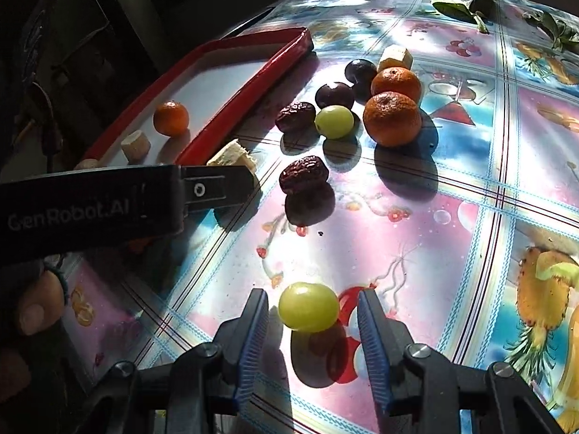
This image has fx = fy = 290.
how wide is the green grape, more than 0.014 meters? Reply YES or NO. -> YES
How far from the camera would you say the green grape is? Give it in m. No need to be exact. Tell me briefly. -> Roughly 0.11 meters from the viewpoint.
